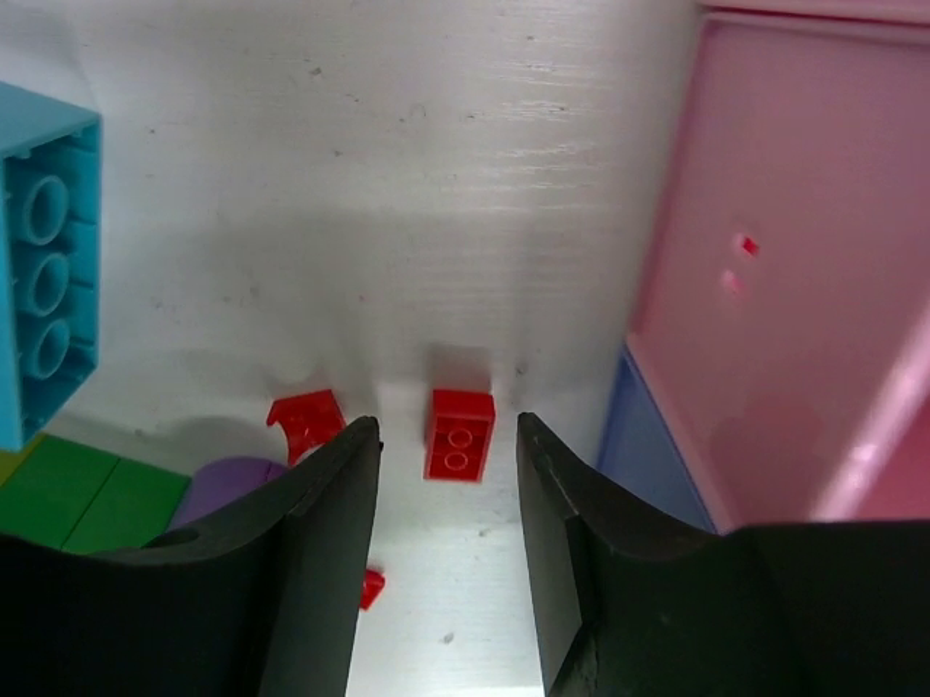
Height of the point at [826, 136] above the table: 48 millimeters
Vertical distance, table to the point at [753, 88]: 26 millimeters
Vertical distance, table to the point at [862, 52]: 50 millimeters
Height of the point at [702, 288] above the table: 27 millimeters
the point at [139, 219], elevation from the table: 0 millimeters
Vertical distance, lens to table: 122 millimeters
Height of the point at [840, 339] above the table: 65 millimeters
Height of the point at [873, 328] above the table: 69 millimeters
